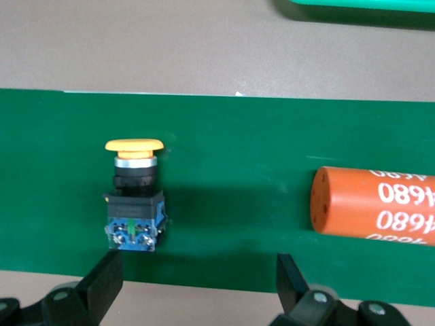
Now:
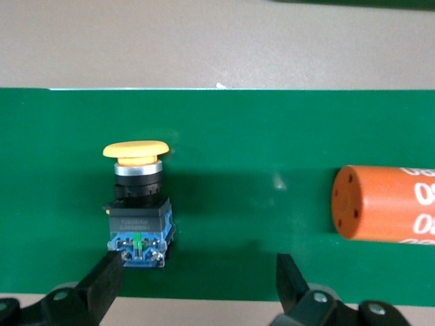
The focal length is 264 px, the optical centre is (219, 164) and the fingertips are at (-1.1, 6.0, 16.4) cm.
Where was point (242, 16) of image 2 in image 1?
[261, 32]
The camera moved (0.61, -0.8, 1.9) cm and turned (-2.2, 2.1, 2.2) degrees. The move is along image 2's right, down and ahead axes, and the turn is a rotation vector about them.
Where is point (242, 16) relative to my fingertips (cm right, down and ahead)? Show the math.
In image 1: (261, 32)
Lens distortion: small
Without the rotation = (261, 32) rotated by (2.2, -2.1, -2.2) degrees = (247, 18)
Disparity in x = 247 - 242 = 5 px, too small to triangulate
Depth by eye ≈ 23.3 cm
Right of the camera ≈ 2.1 cm
Down from the camera ≈ -13.2 cm
From the fingertips = (right, down, depth) - fingertips = (2.1, -13.2, 23.3) - (-1.1, 6.0, 16.4) = (3.2, -19.2, 6.9) cm
Between the fingers? no
